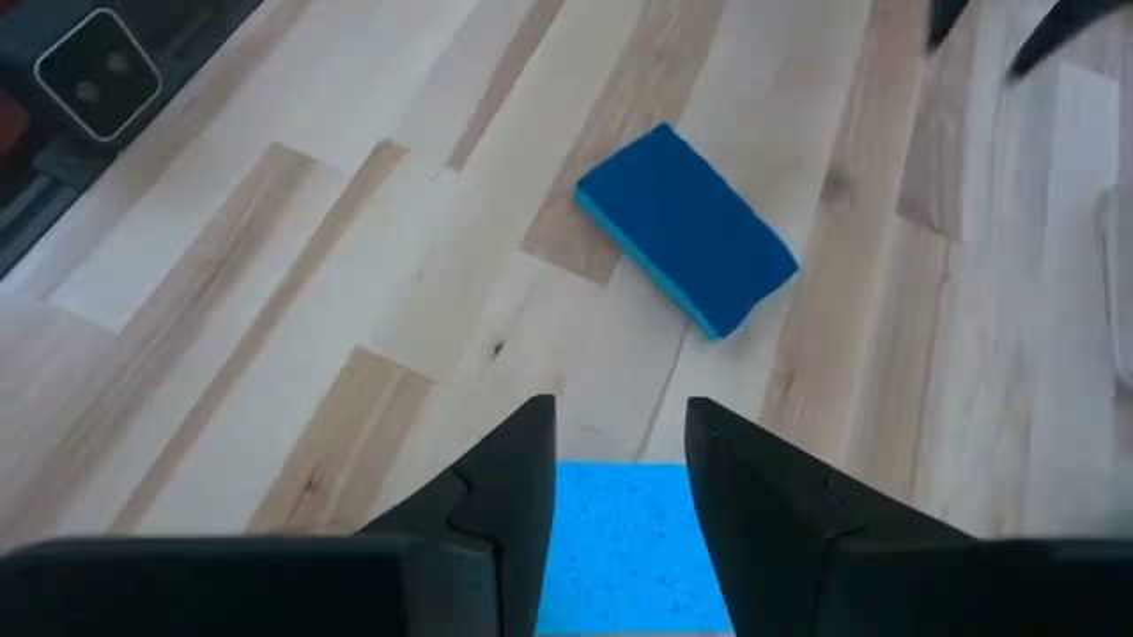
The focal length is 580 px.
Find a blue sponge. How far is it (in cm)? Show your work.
Position in the image: (655, 195)
Endpoints: (615, 156), (757, 299)
Span in pixels = √((757 − 615)² + (299 − 156)²) = 202 px
Actual span ≈ 9.8 cm
Distance = focal length × actual span / span in pixels = 580 × 9.8 / 202 = 28.1 cm
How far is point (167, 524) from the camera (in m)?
0.214
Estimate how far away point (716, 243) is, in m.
0.278
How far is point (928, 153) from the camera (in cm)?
33.7
